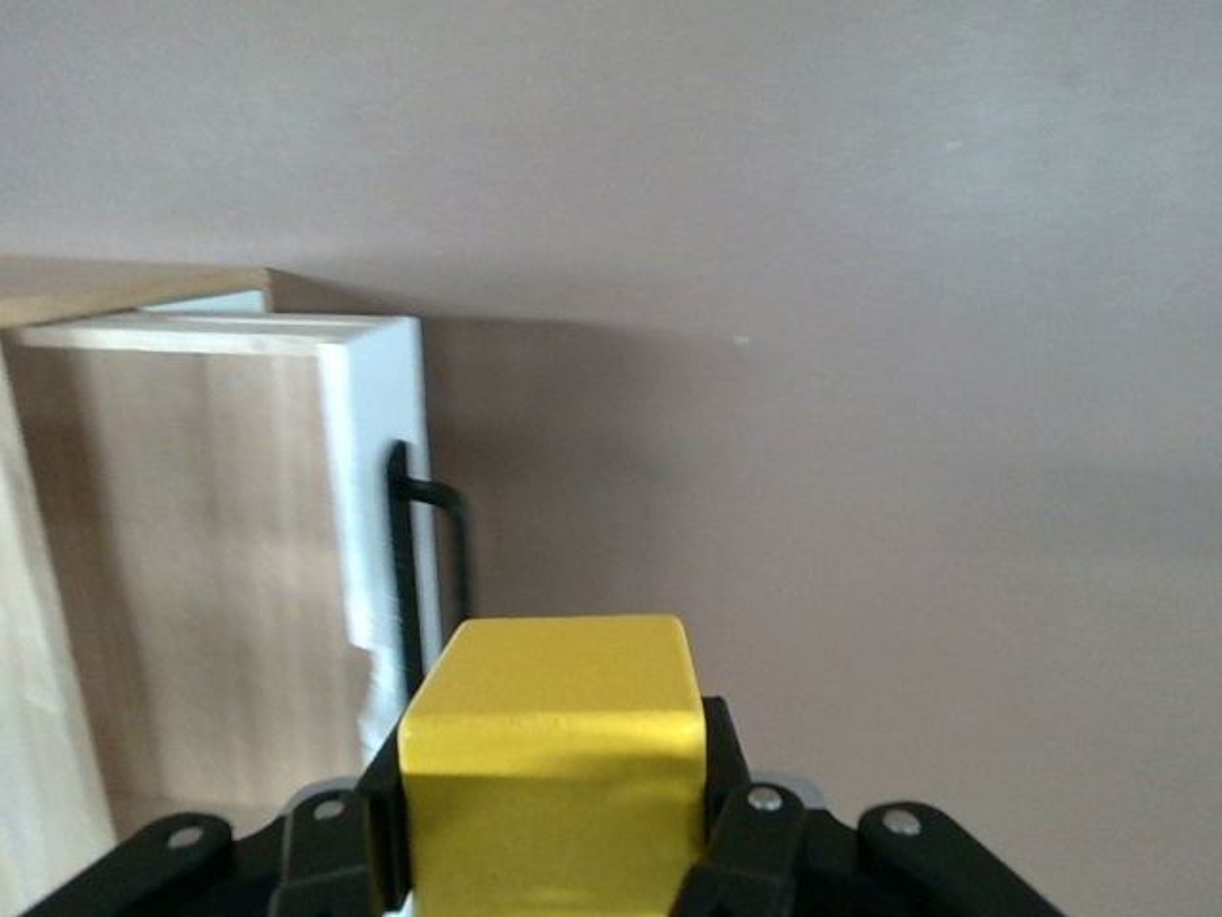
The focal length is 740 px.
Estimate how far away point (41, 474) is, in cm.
40.6
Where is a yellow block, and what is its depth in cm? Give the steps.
Pixel: (554, 730)
Edges: (401, 766), (703, 766)
Size in pixels = 703 - 401 = 302 px
Real size: about 5.1 cm
Depth = focal length * real size / size in pixels = 740 * 5.1 / 302 = 12.5 cm
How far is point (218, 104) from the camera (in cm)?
45.5
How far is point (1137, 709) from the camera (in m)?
0.487
